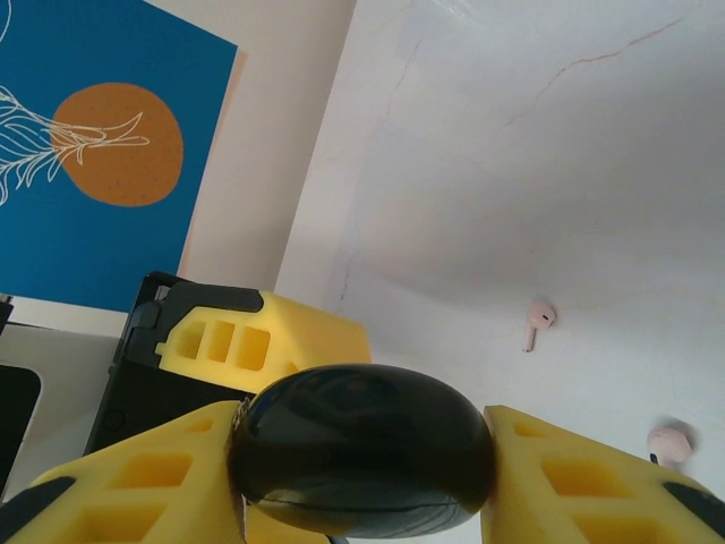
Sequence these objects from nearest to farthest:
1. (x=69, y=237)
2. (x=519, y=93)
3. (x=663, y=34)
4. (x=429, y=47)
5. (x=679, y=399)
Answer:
(x=679, y=399), (x=663, y=34), (x=519, y=93), (x=429, y=47), (x=69, y=237)

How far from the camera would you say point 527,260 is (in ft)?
0.970

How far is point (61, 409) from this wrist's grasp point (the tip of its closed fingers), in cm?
9.9

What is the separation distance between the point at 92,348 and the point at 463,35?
1.332ft

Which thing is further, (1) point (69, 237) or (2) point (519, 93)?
(1) point (69, 237)

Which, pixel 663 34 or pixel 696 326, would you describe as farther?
pixel 663 34

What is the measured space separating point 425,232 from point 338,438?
33.0 cm

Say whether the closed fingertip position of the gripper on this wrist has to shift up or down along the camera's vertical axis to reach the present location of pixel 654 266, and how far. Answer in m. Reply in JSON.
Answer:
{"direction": "up", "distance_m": 0.036}

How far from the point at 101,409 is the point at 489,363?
23.7 centimetres

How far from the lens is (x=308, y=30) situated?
0.695 metres

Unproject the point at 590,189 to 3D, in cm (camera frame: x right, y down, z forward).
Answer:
(14.0, -5.0, 26.8)

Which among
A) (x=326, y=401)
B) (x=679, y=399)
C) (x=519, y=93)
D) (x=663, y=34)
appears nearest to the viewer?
(x=326, y=401)

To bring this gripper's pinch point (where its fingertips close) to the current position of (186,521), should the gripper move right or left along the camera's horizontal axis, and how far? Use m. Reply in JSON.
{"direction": "left", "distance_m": 0.024}

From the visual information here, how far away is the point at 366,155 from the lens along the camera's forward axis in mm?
518

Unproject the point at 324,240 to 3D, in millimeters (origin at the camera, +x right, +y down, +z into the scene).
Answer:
(-45, -39, 560)

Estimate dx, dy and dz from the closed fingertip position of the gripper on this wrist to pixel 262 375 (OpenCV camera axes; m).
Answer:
(-0.025, -0.009, 0.013)

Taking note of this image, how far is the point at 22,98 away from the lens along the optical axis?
529 mm

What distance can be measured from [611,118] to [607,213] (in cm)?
6.1

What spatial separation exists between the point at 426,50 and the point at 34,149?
48.4cm

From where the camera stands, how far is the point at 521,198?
0.311 meters

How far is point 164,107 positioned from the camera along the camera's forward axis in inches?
24.01

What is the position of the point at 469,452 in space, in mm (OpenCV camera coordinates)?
(18, 31, 75)

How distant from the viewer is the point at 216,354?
0.117 metres

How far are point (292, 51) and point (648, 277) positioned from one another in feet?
2.062

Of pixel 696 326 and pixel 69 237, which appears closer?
pixel 696 326

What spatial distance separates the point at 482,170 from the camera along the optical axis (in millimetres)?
351

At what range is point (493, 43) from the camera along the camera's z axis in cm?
37.3
